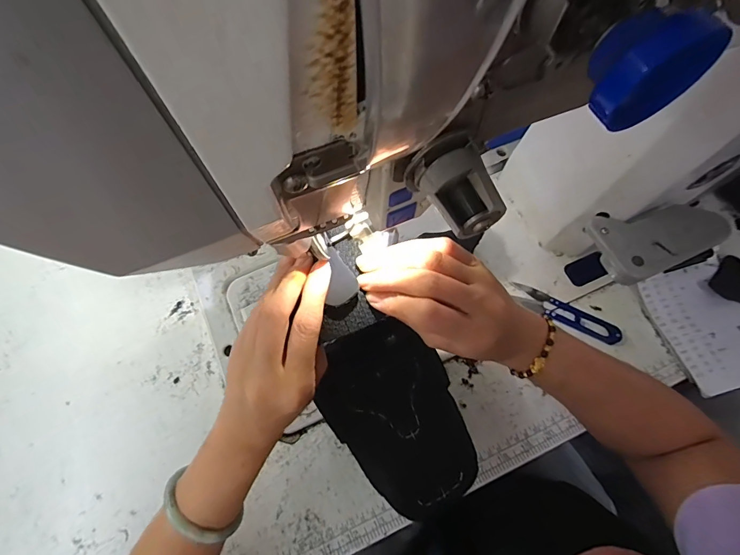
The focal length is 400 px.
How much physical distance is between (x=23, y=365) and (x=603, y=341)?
626 mm

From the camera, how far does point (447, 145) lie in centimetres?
12.8

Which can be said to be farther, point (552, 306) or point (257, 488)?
point (552, 306)

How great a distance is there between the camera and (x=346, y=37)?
9.3 centimetres

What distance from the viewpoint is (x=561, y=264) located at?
1.467ft

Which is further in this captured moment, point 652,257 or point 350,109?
point 652,257

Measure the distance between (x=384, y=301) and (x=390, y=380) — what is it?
0.393 ft

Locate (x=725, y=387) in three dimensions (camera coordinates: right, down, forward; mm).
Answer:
(334, 103, 372)

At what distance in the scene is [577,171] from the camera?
14.58 inches

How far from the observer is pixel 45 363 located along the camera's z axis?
0.437 m

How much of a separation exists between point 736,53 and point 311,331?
29.3 centimetres

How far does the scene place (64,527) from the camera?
0.365 metres

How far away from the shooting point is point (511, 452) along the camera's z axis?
37.3 centimetres

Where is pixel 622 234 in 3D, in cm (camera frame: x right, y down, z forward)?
(22.5, -3.8, 35.4)

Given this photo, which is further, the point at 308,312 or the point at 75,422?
the point at 75,422

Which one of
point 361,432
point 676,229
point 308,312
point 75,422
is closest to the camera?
point 308,312

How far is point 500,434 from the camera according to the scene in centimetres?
38.1

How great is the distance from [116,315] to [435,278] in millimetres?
413

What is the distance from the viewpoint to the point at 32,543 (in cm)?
35.9

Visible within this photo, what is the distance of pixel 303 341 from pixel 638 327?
1.207 feet

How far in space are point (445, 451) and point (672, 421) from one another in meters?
0.181

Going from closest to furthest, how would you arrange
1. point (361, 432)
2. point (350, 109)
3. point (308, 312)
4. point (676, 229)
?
1. point (350, 109)
2. point (308, 312)
3. point (361, 432)
4. point (676, 229)

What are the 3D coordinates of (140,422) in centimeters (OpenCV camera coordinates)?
(-23.4, 14.8, 40.4)
